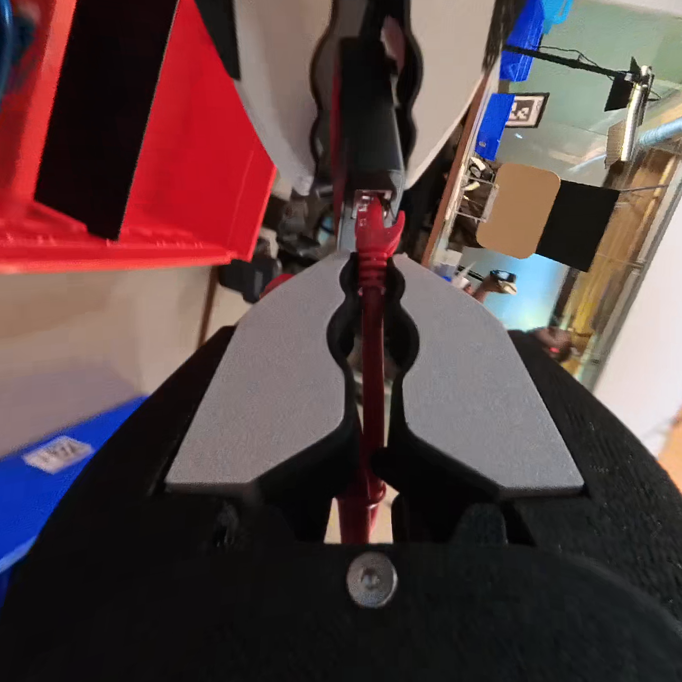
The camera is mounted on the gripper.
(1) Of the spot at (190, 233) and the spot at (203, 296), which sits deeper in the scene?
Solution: spot at (203, 296)
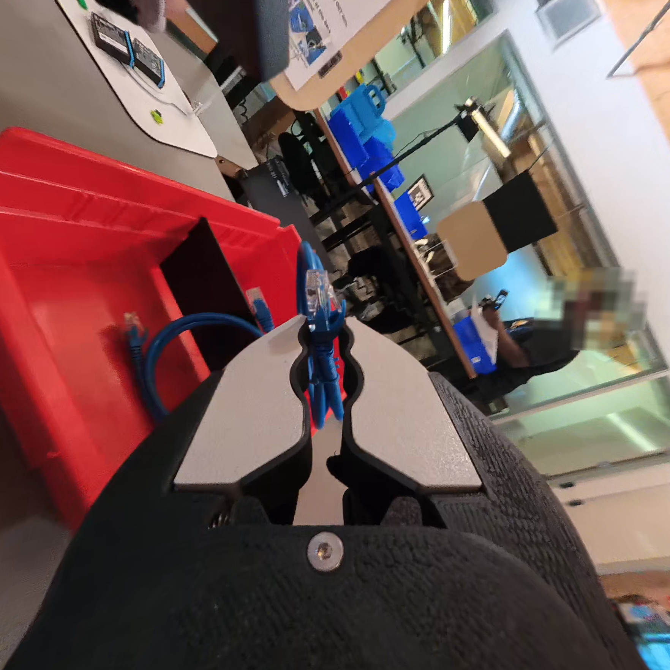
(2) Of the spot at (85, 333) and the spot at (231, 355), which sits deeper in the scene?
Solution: spot at (231, 355)
